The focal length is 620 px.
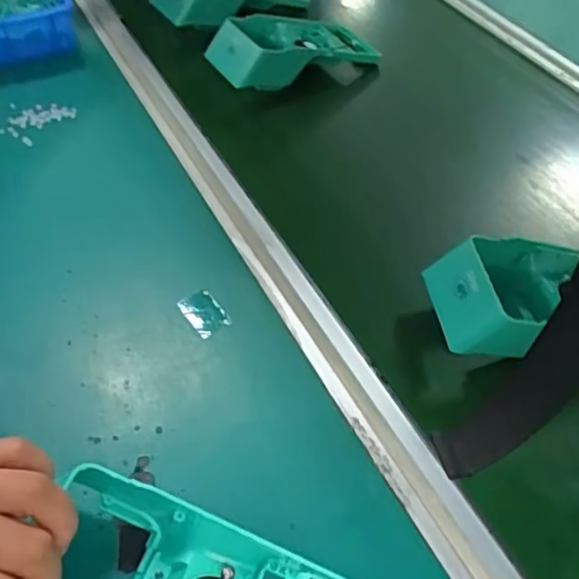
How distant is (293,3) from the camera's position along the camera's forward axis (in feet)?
2.443

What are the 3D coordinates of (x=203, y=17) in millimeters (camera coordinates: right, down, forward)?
(-104, -328, 743)

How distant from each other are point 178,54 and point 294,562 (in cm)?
58.5

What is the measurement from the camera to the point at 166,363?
0.427 metres

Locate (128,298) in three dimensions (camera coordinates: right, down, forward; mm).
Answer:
(-124, 7, 479)

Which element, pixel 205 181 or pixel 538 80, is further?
pixel 538 80

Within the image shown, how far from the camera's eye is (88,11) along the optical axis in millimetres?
724

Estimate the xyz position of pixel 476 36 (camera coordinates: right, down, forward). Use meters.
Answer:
(0.219, -0.296, 0.720)

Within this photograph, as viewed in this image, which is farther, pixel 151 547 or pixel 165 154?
pixel 165 154

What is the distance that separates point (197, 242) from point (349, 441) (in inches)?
8.33

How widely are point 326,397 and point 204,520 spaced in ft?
0.408

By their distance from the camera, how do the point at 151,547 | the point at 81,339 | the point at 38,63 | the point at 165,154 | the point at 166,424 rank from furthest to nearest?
the point at 38,63 → the point at 165,154 → the point at 81,339 → the point at 166,424 → the point at 151,547

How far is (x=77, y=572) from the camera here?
1.102 ft

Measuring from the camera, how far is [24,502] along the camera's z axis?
28.6 cm

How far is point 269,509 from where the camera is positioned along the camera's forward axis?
1.193ft

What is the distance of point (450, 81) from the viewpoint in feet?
2.377

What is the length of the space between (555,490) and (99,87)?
0.539 metres

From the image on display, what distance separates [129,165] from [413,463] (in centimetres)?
37.6

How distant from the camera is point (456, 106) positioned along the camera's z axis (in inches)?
29.76

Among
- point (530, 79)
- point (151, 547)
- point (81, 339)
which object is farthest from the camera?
point (530, 79)

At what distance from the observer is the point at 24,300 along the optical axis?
485 mm

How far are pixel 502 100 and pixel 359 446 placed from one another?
549mm

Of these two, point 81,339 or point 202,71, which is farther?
point 202,71
